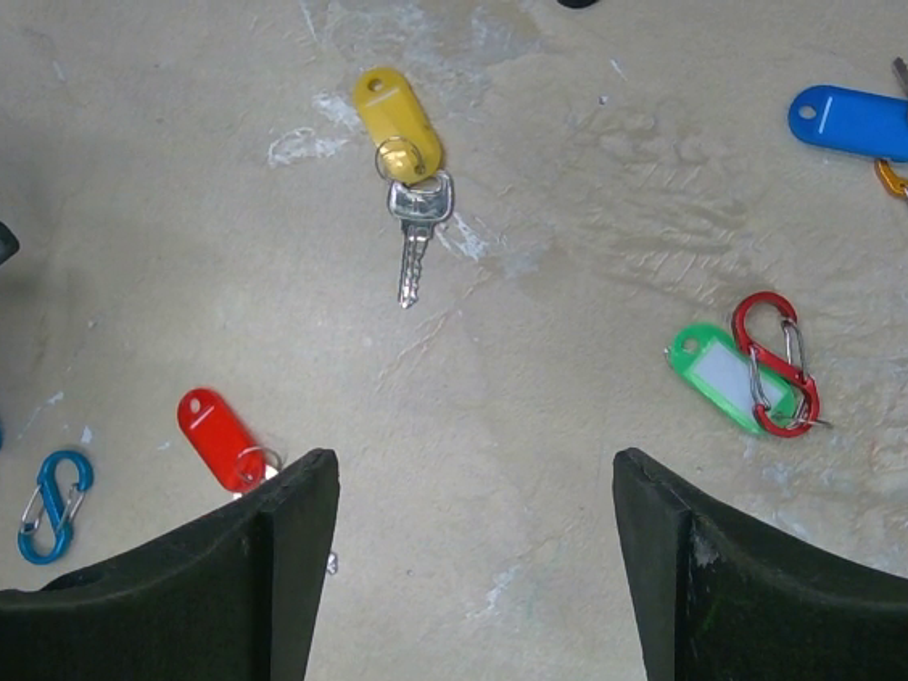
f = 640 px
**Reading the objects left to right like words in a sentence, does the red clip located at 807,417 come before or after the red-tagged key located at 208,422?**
after

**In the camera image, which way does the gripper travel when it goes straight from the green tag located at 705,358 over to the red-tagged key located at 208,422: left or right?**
left

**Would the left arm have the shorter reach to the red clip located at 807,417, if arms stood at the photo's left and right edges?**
no

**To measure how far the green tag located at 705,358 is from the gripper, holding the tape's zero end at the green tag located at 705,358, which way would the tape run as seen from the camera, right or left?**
left

